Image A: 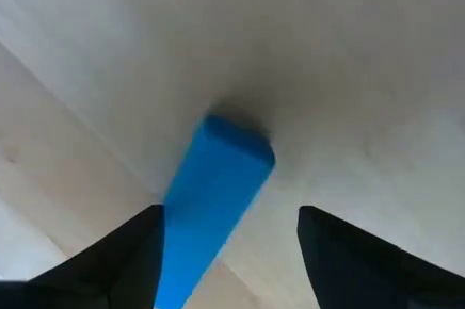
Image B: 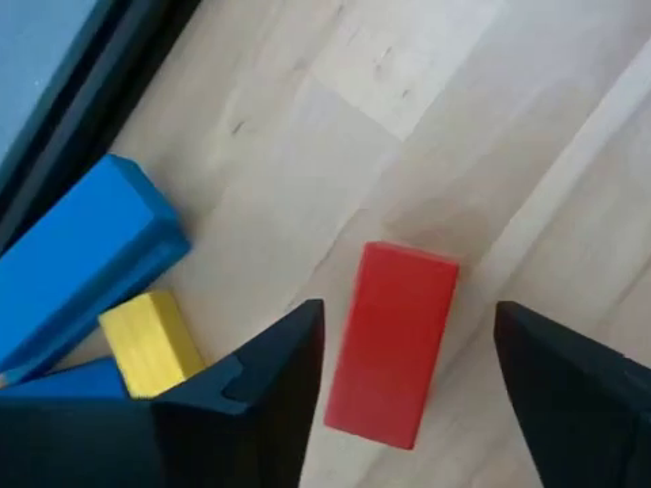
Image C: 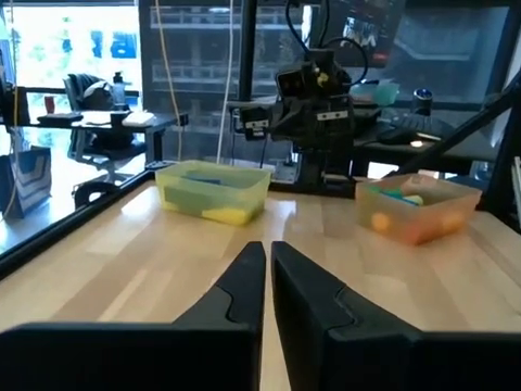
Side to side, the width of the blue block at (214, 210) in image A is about 25 mm.
